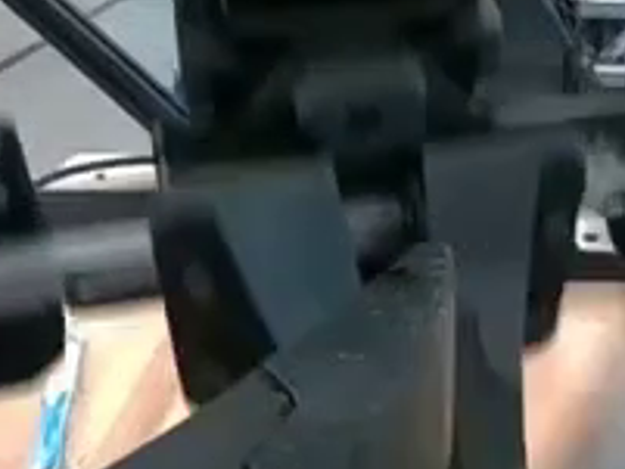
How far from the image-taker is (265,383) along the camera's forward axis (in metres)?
0.075

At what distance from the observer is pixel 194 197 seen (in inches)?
6.64

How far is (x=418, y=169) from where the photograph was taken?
18.5 centimetres

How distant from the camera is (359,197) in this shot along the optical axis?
190 mm

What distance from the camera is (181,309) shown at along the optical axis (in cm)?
18.2

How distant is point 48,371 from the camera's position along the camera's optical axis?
0.212 meters

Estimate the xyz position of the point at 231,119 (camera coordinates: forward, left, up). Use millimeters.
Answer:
(186, 14, 21)

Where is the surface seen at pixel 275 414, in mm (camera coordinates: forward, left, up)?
(70, 2, -12)

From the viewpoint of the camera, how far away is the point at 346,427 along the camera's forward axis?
2.65 inches

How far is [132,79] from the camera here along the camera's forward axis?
605 mm

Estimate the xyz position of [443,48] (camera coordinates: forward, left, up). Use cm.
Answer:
(18.7, -2.5, 3.5)

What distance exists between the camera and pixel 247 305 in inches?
6.61
